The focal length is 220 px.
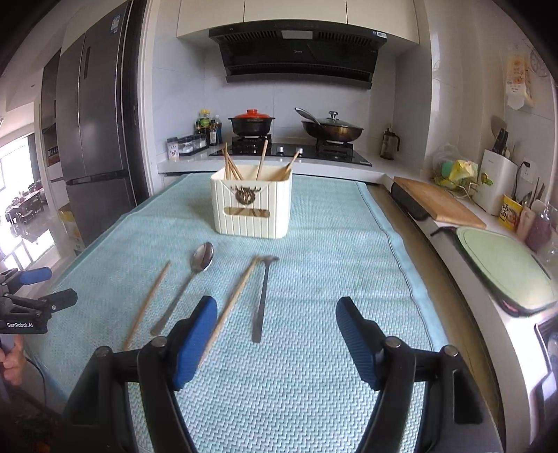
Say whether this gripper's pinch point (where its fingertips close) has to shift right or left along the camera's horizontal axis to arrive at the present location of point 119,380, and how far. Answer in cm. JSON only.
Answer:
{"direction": "left", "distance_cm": 6.3}

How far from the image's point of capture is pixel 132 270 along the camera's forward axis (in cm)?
35.4

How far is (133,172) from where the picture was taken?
857 millimetres

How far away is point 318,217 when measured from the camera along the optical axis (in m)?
0.549

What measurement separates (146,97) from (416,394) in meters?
1.227

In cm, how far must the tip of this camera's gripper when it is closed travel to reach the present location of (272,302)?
19.0

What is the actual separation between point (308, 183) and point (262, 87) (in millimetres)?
882

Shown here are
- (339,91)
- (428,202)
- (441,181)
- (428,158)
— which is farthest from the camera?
(339,91)

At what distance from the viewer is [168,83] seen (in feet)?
2.548

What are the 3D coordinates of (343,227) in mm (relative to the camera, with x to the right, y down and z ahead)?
(166, -33, 509)

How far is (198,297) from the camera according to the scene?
12.21 inches

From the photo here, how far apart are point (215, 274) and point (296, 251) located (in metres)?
0.163

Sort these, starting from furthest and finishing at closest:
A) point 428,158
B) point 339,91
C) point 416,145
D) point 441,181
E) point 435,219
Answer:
point 339,91, point 416,145, point 428,158, point 441,181, point 435,219

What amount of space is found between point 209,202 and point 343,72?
1091 mm

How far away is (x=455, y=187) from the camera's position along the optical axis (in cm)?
64.9

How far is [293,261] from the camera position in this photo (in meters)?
0.395

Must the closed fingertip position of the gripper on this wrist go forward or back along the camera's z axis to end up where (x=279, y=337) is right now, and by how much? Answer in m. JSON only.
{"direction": "forward", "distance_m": 0.131}

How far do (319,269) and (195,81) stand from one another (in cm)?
137.0

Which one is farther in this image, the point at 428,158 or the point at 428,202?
the point at 428,158

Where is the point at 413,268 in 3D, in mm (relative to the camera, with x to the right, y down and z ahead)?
(287, 56, 376)

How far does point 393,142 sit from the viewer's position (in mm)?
1049

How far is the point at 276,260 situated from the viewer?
0.394 metres

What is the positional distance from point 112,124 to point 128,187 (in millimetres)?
362

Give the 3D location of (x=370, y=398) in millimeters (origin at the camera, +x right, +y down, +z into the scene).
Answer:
(110, 181, 179)

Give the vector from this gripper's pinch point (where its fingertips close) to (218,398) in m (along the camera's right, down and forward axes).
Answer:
(-0.065, 0.137, 0.055)

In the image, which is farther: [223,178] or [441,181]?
[441,181]
